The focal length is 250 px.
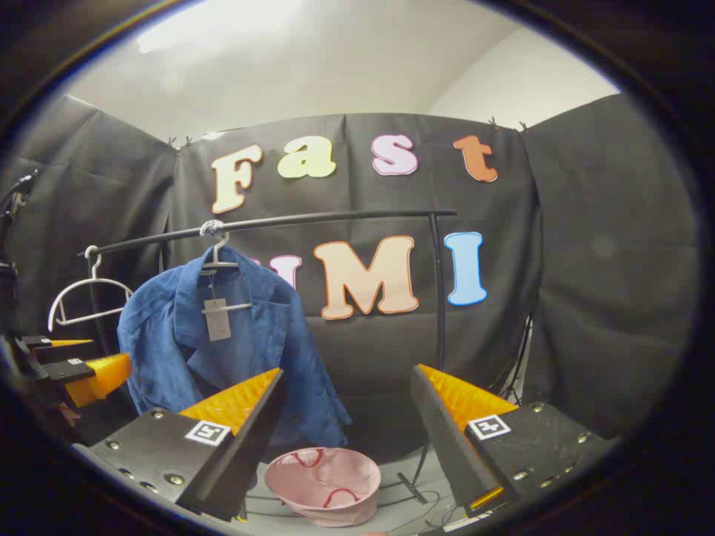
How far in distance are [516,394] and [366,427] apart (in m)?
0.835

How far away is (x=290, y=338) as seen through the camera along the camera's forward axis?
493 millimetres

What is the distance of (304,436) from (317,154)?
114.1 centimetres

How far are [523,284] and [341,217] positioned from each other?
88.0 cm

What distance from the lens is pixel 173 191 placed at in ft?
2.811

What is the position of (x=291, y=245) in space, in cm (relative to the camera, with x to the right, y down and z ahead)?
(-24.6, -9.8, 86.7)

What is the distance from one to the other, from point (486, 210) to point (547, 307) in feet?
1.875

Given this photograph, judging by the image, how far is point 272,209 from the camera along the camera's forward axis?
0.879 m

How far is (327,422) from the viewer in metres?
0.514

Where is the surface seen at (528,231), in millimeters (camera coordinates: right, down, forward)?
(766, -188, 853)

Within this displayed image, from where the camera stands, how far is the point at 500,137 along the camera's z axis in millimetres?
872

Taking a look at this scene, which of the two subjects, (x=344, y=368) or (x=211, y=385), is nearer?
(x=211, y=385)

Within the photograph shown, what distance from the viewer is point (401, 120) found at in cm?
88.7

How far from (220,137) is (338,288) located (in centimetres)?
104.0

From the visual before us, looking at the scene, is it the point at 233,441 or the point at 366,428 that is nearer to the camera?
the point at 233,441

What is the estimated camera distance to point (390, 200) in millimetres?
868

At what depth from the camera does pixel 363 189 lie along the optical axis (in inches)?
34.35

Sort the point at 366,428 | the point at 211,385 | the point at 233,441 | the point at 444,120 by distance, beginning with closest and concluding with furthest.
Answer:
the point at 233,441 → the point at 211,385 → the point at 366,428 → the point at 444,120

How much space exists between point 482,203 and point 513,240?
21.9 centimetres

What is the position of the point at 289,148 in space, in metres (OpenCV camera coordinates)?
(-0.282, -0.579, 0.865)

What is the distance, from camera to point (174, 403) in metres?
0.258

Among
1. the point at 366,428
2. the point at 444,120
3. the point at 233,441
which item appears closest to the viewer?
the point at 233,441

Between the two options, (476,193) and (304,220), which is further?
(476,193)
